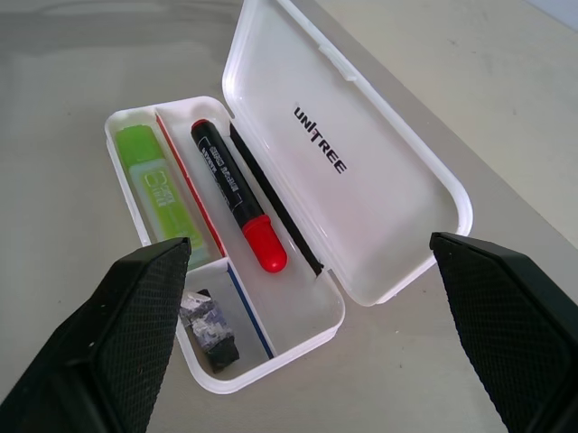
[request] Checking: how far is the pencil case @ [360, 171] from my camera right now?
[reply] About 0.192 m.
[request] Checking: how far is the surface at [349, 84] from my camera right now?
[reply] About 0.186 m.
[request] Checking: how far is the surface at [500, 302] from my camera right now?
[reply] About 0.071 m.
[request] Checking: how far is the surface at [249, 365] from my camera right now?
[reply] About 0.191 m.
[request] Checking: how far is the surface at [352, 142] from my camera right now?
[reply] About 0.193 m.
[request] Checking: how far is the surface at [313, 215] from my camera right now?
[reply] About 0.228 m.
